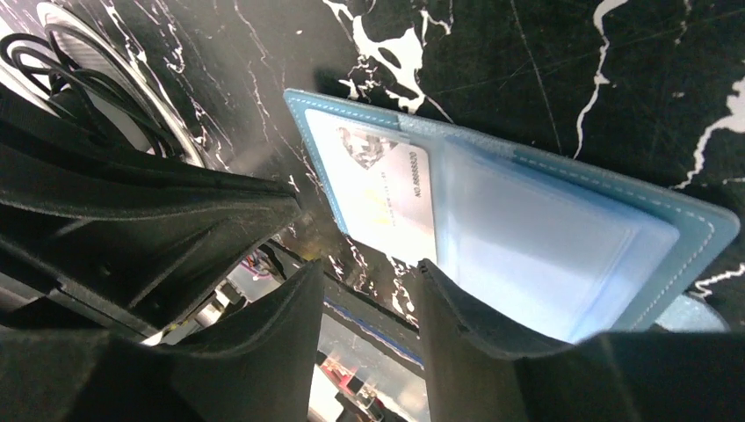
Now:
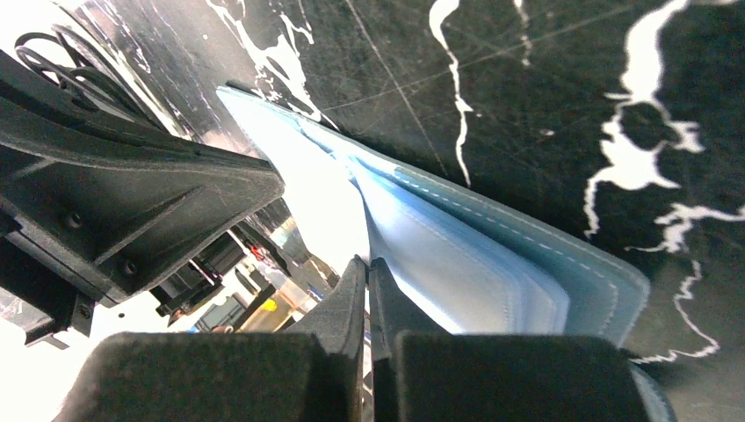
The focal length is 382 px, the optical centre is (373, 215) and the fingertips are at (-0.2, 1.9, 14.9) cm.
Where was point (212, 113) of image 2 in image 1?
[260, 109]
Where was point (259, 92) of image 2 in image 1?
[349, 83]
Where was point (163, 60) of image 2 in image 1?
[214, 58]
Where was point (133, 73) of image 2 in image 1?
[150, 74]
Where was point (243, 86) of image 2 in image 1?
[329, 77]
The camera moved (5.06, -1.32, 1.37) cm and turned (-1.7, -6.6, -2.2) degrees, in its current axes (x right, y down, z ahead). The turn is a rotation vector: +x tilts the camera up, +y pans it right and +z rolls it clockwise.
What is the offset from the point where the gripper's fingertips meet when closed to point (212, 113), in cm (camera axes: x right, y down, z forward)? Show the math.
In image 1: (260, 109)
Lens distortion: small
Without the rotation = (260, 109) rotated by (1.7, 6.6, 2.2) degrees = (310, 96)
Parallax in x = 310 − 212 = 98 px
Pixels from centre = 310 − 373 = -63 px
Depth = (focal length × move right − pixels from centre × move ahead) / parallax = (382 × 5.06 − (-63) × 1.37) / 98 = (1932.92 − (-86.31)) / 98 = 2019.23 / 98 = 20.6 cm
Right of the camera = (x − centre x) × depth / focal length = (212 − 373) × 20.6 / 382 = -8.7 cm
Down from the camera = (y − centre y) × depth / focal length = (113 − 215) × 20.6 / 382 = -5.5 cm
Offset = (right, down, depth) − fingertips = (-8.7, -5.5, 20.6) − (-0.2, 1.9, 14.9) = (-8.5, -7.4, 5.7) cm
Between the fingers? no
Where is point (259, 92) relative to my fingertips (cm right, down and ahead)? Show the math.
In image 1: (349, 83)
Lens distortion: small
Without the rotation = (349, 83) rotated by (1.7, 6.6, 2.2) degrees = (398, 70)
Parallax in x = 398 − 259 = 139 px
Pixels from centre = 398 − 373 = 25 px
Depth = (focal length × move right − pixels from centre × move ahead) / parallax = (382 × 5.06 − 25 × 1.37) / 139 = (1932.92 − 34.25) / 139 = 1898.67 / 139 = 13.7 cm
Right of the camera = (x − centre x) × depth / focal length = (259 − 373) × 13.7 / 382 = -4.1 cm
Down from the camera = (y − centre y) × depth / focal length = (92 − 215) × 13.7 / 382 = -4.4 cm
Offset = (right, down, depth) − fingertips = (-4.1, -4.4, 13.7) − (-0.2, 1.9, 14.9) = (-3.9, -6.3, -1.2) cm
Between the fingers? no
